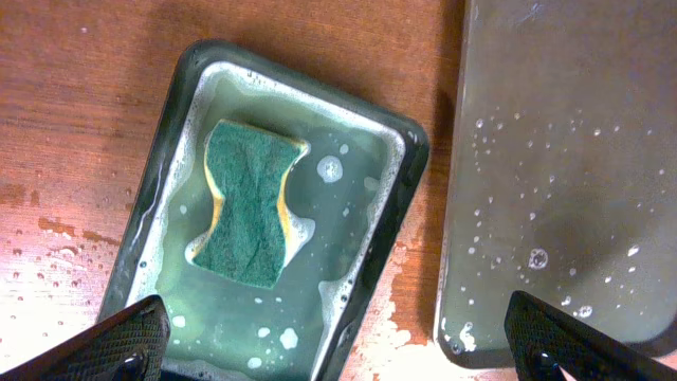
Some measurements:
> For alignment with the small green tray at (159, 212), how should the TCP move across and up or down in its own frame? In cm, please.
Left by 14.4cm, down by 6.0cm.
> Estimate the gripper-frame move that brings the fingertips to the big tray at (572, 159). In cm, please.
Right by 22.0cm, down by 4.3cm, forward by 23.6cm.
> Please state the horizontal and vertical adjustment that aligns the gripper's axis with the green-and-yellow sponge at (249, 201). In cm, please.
Left by 6.9cm, down by 4.6cm.
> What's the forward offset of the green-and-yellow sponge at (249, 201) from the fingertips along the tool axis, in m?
0.153m.
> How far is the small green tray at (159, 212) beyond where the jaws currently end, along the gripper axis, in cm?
16.2cm.
